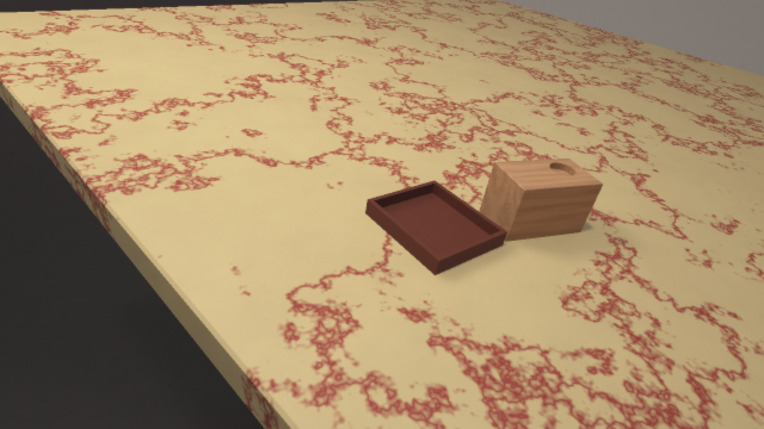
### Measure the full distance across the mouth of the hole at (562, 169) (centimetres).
2.0

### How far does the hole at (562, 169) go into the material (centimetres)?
0.5

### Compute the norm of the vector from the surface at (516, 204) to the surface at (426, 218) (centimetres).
6.5

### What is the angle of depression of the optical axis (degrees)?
34

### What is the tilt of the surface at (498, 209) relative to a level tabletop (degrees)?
90

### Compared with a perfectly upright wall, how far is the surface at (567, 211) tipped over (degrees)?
0

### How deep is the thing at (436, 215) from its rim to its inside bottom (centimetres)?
0.9

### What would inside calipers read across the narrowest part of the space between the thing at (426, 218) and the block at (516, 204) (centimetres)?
0.6

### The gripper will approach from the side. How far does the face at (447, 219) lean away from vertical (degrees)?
90

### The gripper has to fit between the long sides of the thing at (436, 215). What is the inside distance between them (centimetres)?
6.1

